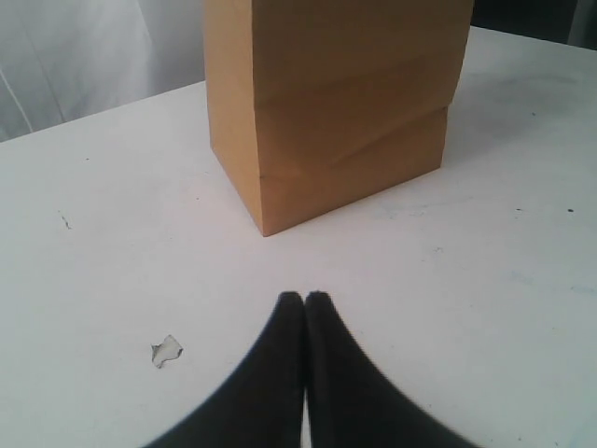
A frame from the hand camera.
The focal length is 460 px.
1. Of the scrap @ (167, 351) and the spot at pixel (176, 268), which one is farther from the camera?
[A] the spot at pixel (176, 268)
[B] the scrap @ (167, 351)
A
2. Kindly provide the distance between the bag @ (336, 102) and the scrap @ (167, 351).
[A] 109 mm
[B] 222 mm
B
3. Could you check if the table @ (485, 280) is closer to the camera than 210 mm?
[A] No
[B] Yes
A
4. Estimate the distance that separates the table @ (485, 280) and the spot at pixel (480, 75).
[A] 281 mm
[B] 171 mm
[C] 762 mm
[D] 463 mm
D
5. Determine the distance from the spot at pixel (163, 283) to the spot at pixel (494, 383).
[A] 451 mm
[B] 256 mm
B
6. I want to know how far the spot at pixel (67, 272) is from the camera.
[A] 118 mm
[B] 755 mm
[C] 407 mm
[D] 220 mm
C
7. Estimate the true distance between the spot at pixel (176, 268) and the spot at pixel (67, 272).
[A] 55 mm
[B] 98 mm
B
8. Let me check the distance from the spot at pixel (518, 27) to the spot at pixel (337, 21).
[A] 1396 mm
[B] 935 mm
B
